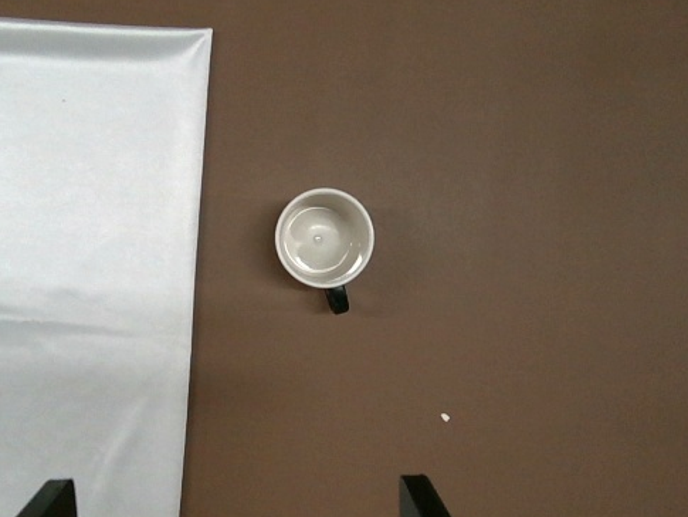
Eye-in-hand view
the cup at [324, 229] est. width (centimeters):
10.3
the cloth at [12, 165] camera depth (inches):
23.8
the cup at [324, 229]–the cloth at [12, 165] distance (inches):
13.9
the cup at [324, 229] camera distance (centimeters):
60.6
